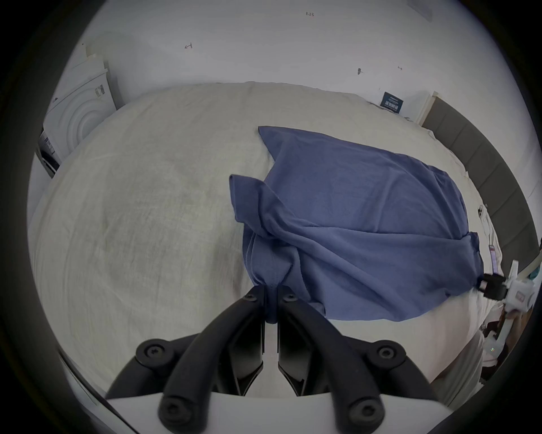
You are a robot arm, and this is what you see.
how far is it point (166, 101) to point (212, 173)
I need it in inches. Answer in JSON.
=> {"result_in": 22.7}
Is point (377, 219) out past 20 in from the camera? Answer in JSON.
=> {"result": false}
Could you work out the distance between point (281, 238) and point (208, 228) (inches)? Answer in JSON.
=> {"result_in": 3.5}
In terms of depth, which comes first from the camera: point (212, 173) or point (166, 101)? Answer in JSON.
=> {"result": "point (212, 173)"}
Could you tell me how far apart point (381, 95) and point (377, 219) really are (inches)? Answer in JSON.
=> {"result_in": 42.7}
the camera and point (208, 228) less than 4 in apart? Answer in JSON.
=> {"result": false}
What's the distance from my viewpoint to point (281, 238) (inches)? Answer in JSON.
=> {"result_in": 5.9}
